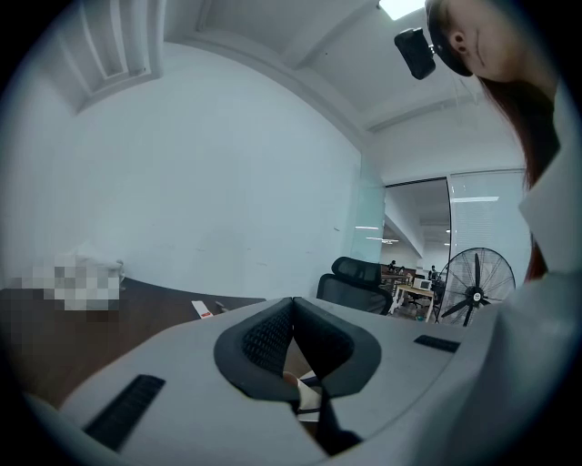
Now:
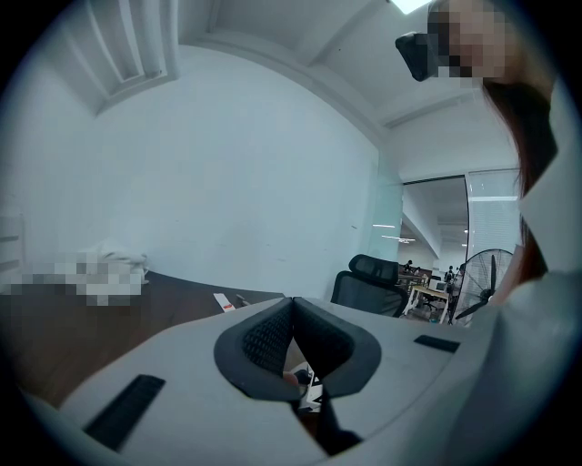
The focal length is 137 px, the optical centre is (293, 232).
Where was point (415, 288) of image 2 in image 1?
[399, 288]
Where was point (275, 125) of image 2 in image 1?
[257, 126]
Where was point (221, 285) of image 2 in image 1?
[199, 292]
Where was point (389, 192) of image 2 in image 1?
[371, 195]
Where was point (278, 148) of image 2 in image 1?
[259, 150]
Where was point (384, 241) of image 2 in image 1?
[367, 243]
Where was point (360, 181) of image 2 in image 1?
[342, 184]
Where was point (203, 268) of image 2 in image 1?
[180, 274]
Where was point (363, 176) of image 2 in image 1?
[345, 178]
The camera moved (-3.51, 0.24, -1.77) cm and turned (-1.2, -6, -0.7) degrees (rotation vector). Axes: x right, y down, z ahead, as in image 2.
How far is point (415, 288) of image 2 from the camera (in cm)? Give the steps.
Match in image 1: (399, 288)
Lens distortion: too large to triangulate
Estimated depth ≈ 308.7 cm
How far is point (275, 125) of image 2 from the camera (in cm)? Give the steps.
Match in image 1: (257, 126)
Lens distortion: too large to triangulate
Estimated depth ≈ 91.6 cm
